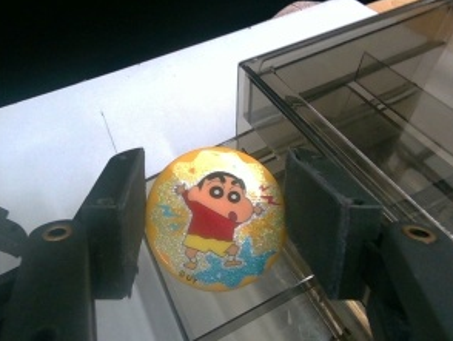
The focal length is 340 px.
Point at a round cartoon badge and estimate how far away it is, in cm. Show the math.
Pixel: (214, 213)
Edge pixels: (215, 147), (215, 290)
Size in pixels = 290 − 147 = 143 px
Actual size ≈ 3.6 cm
Depth = focal length × actual size / size in pixels = 340 × 3.6 / 143 = 8.6 cm
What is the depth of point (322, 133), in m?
0.119
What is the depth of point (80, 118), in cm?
29.3
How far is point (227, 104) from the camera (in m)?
0.287
